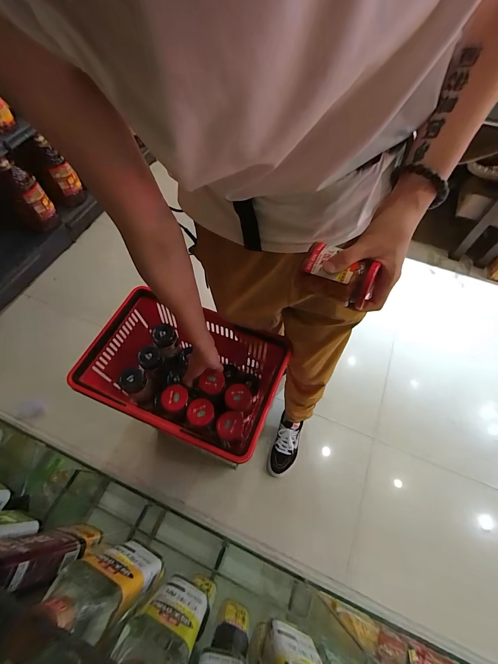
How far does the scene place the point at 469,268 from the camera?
178.3cm

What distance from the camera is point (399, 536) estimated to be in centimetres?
119.5

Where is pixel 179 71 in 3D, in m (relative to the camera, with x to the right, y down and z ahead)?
(-0.044, -0.165, 0.185)

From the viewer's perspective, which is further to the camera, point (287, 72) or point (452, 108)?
point (452, 108)

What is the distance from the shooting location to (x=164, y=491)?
1.09 m

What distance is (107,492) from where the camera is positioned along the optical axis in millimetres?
938

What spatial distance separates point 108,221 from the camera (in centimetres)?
205.7

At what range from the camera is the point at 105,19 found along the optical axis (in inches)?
6.62

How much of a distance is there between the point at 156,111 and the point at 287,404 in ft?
3.25

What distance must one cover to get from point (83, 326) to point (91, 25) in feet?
6.29

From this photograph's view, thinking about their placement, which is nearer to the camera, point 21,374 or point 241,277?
point 241,277

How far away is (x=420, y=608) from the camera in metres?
1.04

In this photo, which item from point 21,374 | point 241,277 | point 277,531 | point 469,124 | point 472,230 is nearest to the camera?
point 469,124

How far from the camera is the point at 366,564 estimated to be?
108.9cm

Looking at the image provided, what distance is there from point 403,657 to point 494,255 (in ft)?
6.26

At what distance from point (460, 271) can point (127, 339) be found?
192.6cm

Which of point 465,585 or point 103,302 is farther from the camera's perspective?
point 103,302

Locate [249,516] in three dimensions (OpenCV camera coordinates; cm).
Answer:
(0.1, 69.7, 110.4)

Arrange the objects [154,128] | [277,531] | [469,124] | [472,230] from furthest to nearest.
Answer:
[472,230]
[277,531]
[469,124]
[154,128]

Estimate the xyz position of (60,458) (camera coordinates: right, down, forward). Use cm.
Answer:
(-60.3, 40.4, 93.6)

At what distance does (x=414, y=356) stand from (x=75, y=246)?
7.111 feet

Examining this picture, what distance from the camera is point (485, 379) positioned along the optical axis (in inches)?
58.63

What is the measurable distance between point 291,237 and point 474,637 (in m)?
1.50
